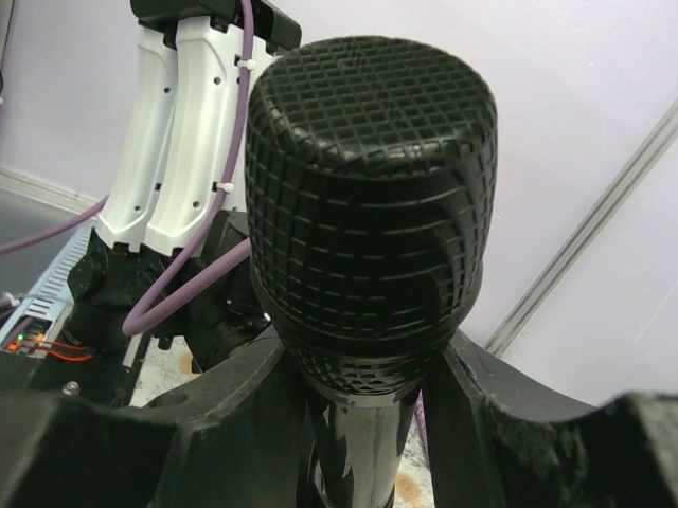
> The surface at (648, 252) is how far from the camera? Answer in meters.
The camera is 0.787 meters from the surface at (648, 252).
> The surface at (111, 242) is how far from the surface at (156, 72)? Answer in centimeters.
15.5 centimeters
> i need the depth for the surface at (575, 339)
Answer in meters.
Roughly 0.858 meters.
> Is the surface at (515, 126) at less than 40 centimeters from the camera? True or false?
false
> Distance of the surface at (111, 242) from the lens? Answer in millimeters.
Estimated at 426 millimeters.
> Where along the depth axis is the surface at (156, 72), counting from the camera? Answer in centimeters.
It's roughly 39.2 centimeters from the lens.
